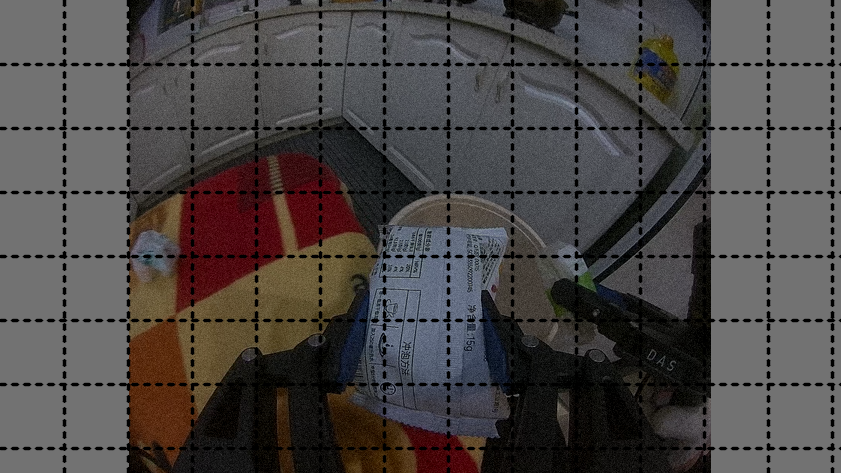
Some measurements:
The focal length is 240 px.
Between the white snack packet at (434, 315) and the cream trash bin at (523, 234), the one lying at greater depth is the cream trash bin.
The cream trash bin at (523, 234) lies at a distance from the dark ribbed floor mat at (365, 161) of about 89.9 cm.
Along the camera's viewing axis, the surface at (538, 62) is 37.4 cm out.
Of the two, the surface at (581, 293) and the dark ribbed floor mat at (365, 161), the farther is the dark ribbed floor mat at (365, 161).
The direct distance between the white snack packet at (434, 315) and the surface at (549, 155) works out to 52.8 cm.
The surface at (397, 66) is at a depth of 71.8 cm.
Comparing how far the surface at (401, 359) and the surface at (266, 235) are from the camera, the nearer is the surface at (401, 359).
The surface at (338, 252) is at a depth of 18.5 cm.
